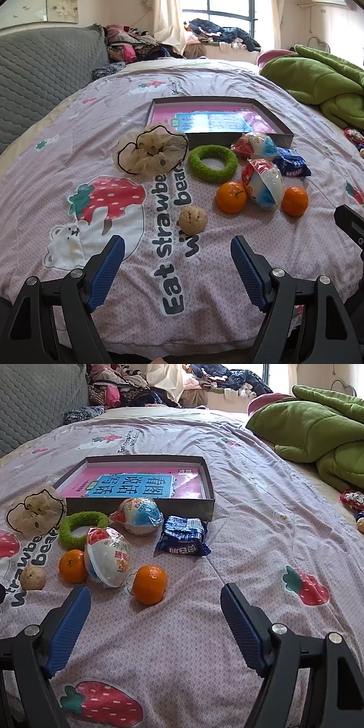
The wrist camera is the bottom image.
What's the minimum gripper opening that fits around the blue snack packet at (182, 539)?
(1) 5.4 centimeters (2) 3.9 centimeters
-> 1
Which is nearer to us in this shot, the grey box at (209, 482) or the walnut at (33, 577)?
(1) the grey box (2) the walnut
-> 2
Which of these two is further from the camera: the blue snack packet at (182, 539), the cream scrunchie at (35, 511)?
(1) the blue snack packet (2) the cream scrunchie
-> 2
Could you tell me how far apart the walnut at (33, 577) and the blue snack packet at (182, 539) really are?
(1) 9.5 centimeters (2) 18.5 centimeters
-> 2
